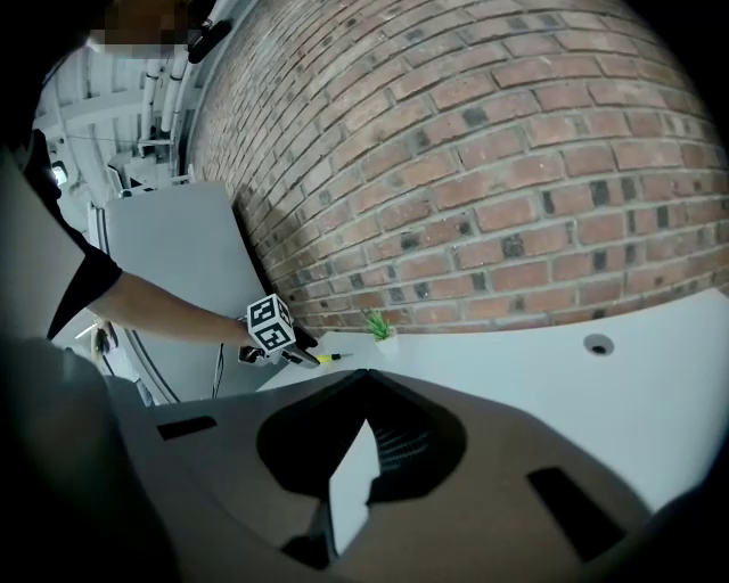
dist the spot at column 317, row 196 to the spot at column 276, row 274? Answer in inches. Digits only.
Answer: 15.9
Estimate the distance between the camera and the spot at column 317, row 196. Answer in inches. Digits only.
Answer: 16.1
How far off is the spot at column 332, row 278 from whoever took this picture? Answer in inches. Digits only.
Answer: 19.8
